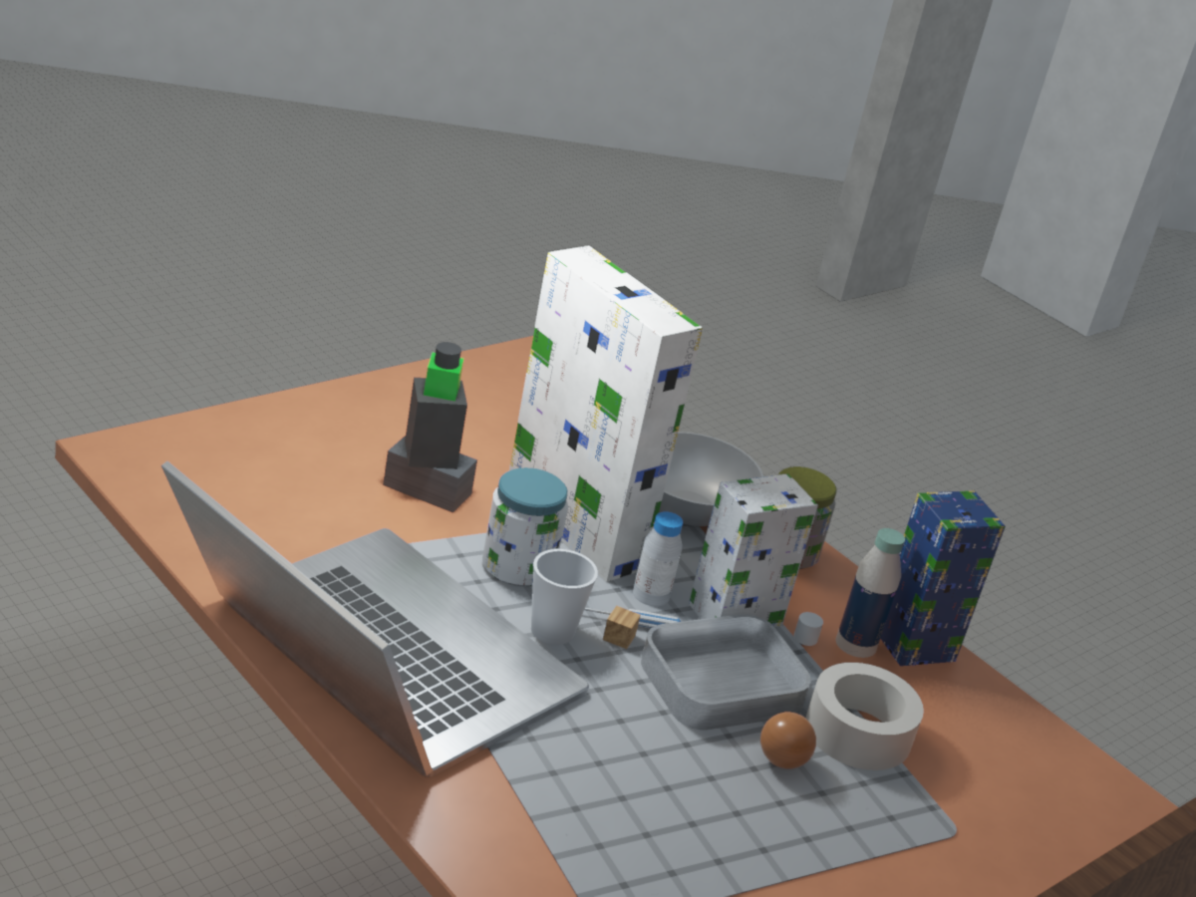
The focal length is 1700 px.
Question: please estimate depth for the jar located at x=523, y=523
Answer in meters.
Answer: 1.84 m

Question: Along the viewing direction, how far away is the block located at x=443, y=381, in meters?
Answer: 1.92 m

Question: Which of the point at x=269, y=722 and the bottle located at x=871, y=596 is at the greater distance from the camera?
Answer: the point at x=269, y=722

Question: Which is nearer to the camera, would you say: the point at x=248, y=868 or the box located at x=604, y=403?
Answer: the box located at x=604, y=403

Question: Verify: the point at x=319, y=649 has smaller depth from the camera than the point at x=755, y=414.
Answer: yes

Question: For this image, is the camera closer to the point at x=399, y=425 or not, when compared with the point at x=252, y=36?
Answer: yes

